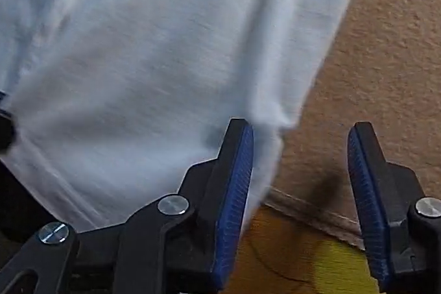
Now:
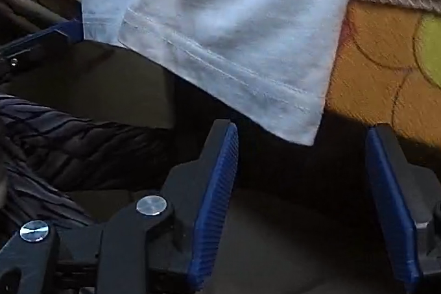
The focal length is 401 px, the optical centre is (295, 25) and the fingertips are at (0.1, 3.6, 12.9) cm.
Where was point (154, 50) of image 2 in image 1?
[16, 165]
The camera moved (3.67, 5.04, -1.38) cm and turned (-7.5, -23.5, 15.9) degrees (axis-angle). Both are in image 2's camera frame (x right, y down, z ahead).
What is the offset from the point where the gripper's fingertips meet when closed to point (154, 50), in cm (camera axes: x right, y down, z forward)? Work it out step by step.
Match in image 1: (16, 165)
Lens distortion: too large to triangulate
Depth ~ 18.3 cm
Right of the camera ~ -6.8 cm
Down from the camera ~ 1.2 cm
Offset = (right, down, depth) - fingertips = (-6.8, 1.2, 18.3) - (0.1, 3.6, 12.9) = (-6.9, -2.4, 5.4) cm
Between the fingers? no
